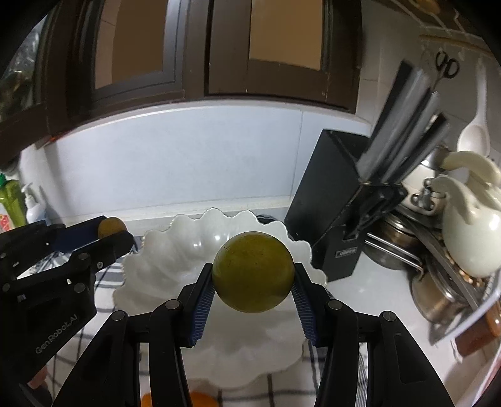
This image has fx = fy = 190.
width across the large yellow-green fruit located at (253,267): 0.045 metres
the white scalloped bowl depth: 0.210 metres
